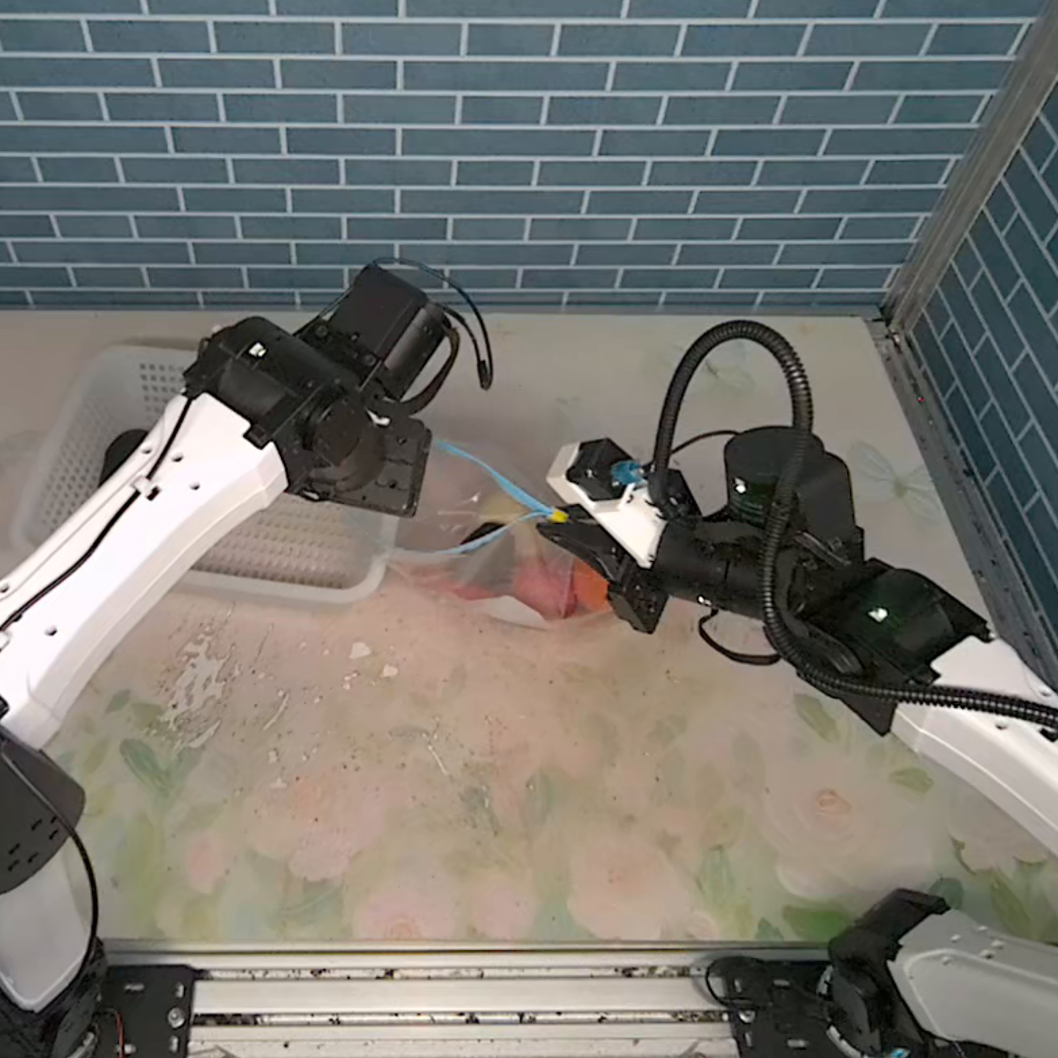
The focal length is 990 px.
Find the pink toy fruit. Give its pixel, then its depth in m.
(550, 581), 0.791 m
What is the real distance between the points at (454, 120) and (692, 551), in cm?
58.4
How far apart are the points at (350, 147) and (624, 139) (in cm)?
29.7
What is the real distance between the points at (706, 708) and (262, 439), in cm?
60.8
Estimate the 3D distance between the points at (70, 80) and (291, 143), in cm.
23.4
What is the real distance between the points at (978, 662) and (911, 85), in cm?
72.2
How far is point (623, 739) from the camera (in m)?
0.898
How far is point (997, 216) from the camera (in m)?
1.093
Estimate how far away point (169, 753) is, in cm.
88.6
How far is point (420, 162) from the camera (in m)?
1.111
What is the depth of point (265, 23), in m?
0.972
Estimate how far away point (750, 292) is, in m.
1.261
